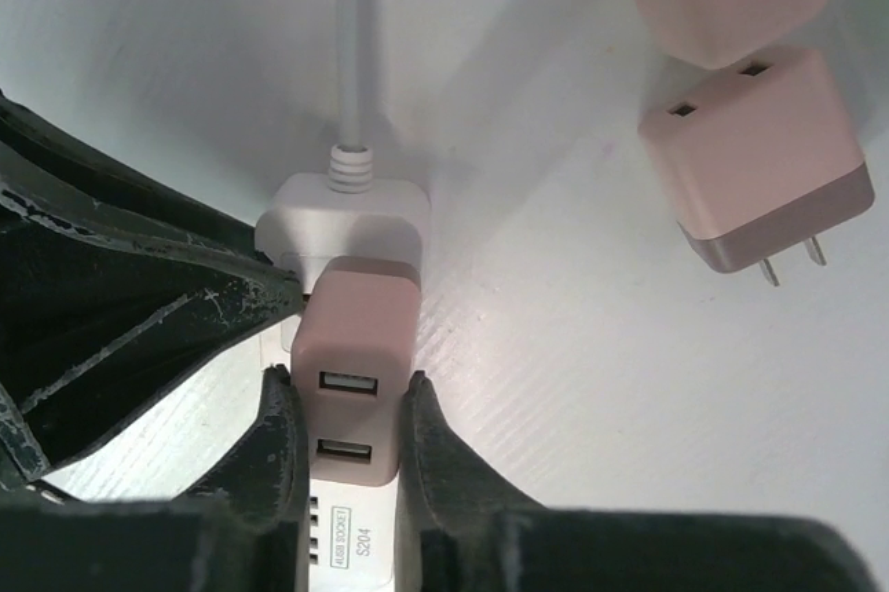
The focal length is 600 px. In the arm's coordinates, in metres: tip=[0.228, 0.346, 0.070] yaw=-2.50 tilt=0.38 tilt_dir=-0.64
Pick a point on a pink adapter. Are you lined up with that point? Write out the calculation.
Pink adapter: pixel (753, 148)
Spot straight below the gripper: (360, 381)
Error right in the image ≈ 0.093 m
Error up in the image ≈ 0.053 m
Image right, in the arm's axes = (cos(yaw), sin(yaw)) = (cos(-2.50), sin(-2.50)) = (-0.801, -0.598)
Image up, in the arm's axes = (-sin(yaw), cos(yaw)) = (0.598, -0.801)
Move = error right · image right + error up · image up = 0.093 · (-0.801, -0.598) + 0.053 · (0.598, -0.801) = (-0.043, -0.098) m
Goal = tip + move = (0.228, 0.346) + (-0.043, -0.098) = (0.185, 0.248) m
Distance to move = √((-0.043)² + (-0.098)²) = 0.107 m
Lined up (within 0.02 m)? 0.107 ≥ 0.02, so no
